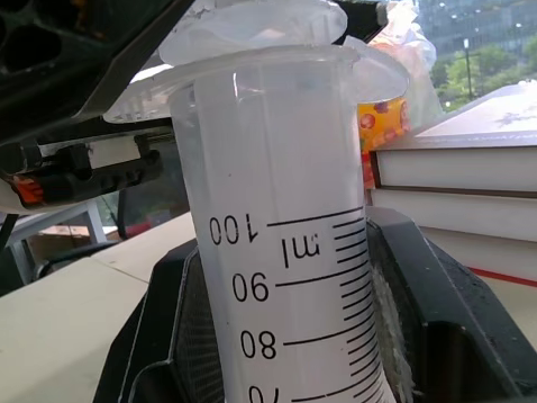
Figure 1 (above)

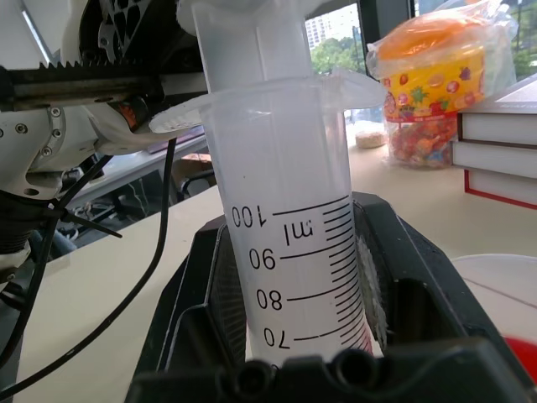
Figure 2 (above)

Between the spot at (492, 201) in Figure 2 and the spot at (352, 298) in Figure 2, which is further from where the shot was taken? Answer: spot at (492, 201) in Figure 2
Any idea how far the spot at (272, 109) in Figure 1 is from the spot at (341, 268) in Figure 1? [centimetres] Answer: 3.0
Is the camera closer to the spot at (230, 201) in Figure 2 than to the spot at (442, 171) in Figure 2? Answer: Yes.
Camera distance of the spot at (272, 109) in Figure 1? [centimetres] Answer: 7.4
